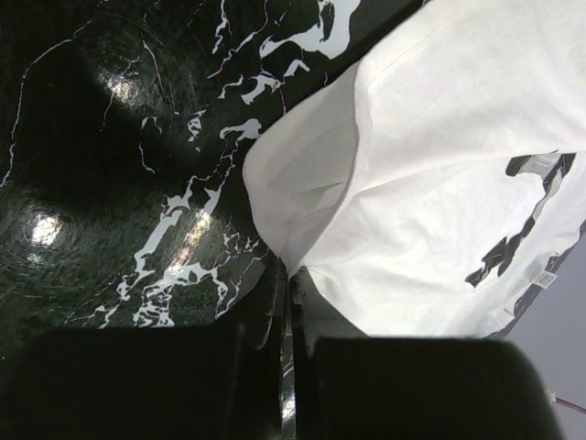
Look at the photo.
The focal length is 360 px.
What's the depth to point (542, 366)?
79.7 cm
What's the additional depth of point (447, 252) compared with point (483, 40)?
11.3 cm
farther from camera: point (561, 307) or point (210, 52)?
point (561, 307)
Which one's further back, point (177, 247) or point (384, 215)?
point (384, 215)
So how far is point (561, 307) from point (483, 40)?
82.2 cm
